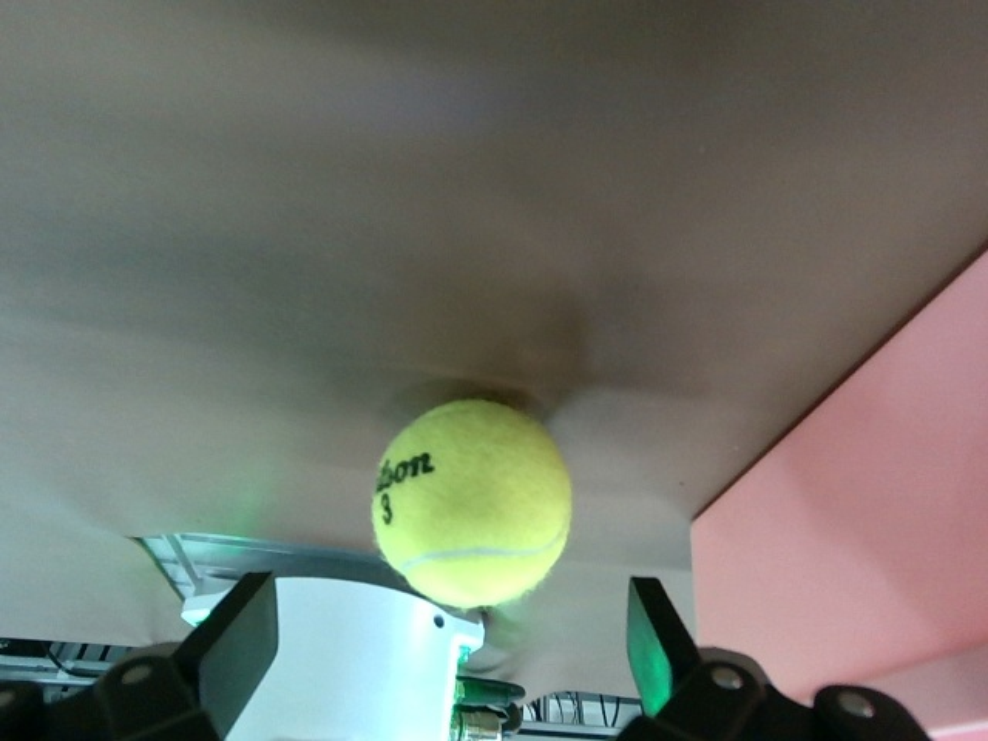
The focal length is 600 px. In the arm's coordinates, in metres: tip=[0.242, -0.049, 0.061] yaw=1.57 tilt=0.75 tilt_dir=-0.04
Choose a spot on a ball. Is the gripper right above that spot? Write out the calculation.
Ball: at (471, 500)
Going straight down, the gripper lands at: (461, 537)
Gap right in the picture ≈ 0.003 m
Gap up in the picture ≈ 0.006 m
Picture right, in the arm's axes = (cos(yaw), sin(yaw)) = (cos(1.57), sin(1.57)) = (0.001, 1.000)
Picture up, in the arm's axes = (-sin(yaw), cos(yaw)) = (-1.000, 0.001)
Move = gap right · picture right + gap up · picture up = 0.003 · (0.001, 1.000) + 0.006 · (-1.000, 0.001) = (-0.006, 0.003) m
Target = tip + move = (0.242, -0.049) + (-0.006, 0.003) = (0.236, -0.046) m
Length of the move = √((-0.006)² + 0.003²) = 0.007 m
Lined up (within 0.02 m)? 0.007 < 0.02, so yes
